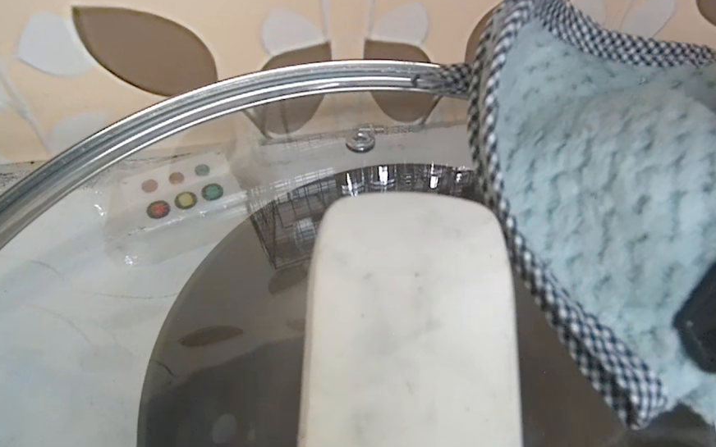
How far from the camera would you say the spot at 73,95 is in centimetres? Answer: 50.5
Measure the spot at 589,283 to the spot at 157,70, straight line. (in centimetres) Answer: 44.9
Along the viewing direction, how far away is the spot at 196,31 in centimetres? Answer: 48.2
